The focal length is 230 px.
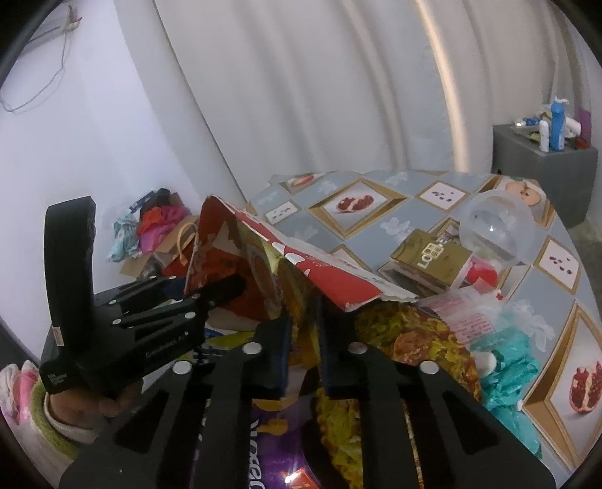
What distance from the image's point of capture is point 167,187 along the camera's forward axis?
1116 millimetres

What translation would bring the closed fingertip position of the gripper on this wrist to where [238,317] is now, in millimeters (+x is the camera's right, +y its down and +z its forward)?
(-55, 18, 44)

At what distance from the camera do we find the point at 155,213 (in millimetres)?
1000

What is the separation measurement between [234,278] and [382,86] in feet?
3.177

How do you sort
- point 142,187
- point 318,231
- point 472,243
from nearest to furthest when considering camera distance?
point 472,243 → point 318,231 → point 142,187

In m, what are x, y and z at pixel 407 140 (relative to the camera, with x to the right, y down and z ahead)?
(0.427, -0.459, 0.848)

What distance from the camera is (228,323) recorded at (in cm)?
17.0

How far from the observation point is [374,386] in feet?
0.201

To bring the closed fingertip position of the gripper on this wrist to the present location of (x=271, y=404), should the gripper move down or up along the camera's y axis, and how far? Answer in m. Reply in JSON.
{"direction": "down", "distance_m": 0.059}

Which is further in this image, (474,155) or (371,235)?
(474,155)

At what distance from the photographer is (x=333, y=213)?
39.7 cm

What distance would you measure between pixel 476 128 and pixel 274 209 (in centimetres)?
83.0

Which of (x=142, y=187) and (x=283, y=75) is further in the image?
(x=142, y=187)

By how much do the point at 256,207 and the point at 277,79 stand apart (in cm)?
70.1

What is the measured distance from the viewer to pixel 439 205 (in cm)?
30.7

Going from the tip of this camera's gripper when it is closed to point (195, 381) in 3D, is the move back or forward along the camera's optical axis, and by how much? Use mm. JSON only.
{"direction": "back", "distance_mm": 65}

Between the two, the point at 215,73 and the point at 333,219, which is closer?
the point at 333,219

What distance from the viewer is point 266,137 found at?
103.7 cm

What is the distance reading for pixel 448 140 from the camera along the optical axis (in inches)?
29.00

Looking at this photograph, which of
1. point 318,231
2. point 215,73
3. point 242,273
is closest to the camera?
point 242,273

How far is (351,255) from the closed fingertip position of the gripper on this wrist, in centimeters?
18.6

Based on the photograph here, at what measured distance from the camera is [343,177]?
1.603ft

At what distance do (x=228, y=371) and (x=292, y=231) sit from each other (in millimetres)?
342

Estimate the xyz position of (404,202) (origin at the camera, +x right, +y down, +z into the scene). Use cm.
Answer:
(15.6, -7.2, 34.4)

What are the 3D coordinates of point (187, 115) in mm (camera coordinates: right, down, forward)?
(-613, -688, 948)

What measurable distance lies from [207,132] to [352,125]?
74.7 cm

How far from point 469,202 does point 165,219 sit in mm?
1199
